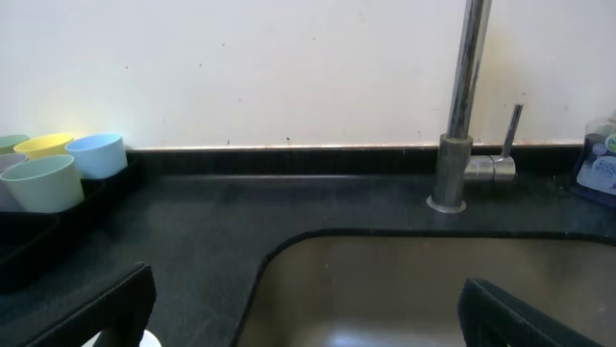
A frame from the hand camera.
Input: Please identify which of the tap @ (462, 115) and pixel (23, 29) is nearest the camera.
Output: tap @ (462, 115)
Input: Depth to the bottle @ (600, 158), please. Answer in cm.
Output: 39
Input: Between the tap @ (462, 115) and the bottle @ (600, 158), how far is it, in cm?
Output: 20
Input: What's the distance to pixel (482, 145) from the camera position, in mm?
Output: 479
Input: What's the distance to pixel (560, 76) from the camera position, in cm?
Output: 43
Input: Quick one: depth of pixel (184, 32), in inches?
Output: 18
